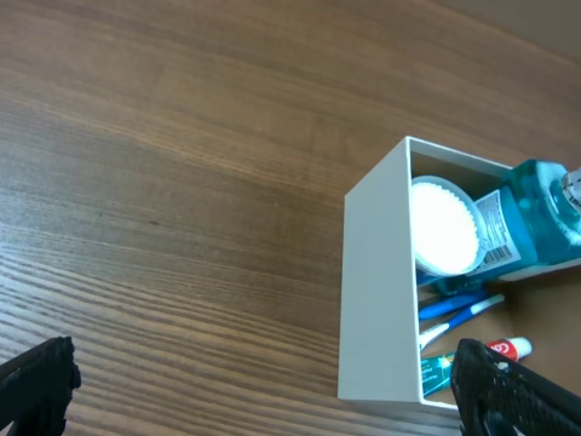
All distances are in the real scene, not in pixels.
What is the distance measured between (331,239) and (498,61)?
41.1cm

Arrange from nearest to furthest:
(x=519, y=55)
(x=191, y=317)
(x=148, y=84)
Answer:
(x=191, y=317) < (x=148, y=84) < (x=519, y=55)

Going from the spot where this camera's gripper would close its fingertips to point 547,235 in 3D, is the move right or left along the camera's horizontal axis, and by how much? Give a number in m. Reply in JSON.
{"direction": "right", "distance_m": 0.183}

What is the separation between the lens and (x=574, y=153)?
543 mm

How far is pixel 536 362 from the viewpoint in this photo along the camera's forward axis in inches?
14.33

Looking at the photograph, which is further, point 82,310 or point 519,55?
point 519,55

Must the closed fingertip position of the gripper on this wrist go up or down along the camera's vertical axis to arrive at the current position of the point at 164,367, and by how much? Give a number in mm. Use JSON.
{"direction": "down", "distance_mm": 73}

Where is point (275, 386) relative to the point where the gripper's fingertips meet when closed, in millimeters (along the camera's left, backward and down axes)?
(5, -202, 94)

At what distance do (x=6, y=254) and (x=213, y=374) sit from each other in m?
0.174

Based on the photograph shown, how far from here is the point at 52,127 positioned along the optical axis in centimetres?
31.8

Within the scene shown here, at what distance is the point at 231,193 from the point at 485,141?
1.092 ft

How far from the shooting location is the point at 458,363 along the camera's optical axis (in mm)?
95

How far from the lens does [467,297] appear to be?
0.372 metres

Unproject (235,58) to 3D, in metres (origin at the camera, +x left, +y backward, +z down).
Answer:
(0.059, -0.415, -0.169)

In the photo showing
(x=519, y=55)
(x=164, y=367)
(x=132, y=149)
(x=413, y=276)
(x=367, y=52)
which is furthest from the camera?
(x=519, y=55)

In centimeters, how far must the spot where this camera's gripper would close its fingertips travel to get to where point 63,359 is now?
4.6

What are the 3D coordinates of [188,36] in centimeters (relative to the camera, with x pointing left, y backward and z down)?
(10.8, -40.6, -19.0)

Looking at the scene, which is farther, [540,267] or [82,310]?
[540,267]

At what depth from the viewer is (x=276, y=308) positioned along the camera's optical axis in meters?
0.321

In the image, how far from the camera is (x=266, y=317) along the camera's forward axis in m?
0.315

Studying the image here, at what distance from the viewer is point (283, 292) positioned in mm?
329

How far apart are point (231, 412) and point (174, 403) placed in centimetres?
4.1

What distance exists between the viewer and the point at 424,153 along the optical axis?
313 millimetres

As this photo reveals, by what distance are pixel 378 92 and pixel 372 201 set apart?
0.191 meters

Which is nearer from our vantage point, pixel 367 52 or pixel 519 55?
pixel 367 52

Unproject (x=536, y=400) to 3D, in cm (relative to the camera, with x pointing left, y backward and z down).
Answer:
(-4.2, -6.9, 3.1)

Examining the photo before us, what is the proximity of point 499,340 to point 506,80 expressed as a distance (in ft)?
1.229
